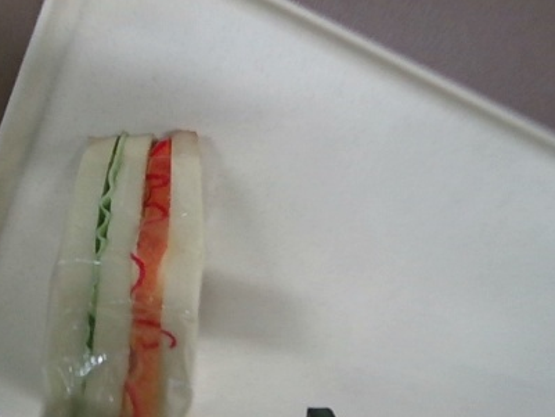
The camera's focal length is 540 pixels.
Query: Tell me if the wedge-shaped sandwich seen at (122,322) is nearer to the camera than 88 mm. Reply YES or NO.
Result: NO.
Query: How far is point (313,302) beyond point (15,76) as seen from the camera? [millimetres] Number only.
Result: 36
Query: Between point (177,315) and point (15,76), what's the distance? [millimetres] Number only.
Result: 124
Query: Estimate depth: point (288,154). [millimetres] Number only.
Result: 233
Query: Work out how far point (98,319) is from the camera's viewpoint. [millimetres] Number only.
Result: 172
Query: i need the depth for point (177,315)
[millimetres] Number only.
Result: 181
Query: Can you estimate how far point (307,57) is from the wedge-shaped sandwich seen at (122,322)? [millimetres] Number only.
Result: 129
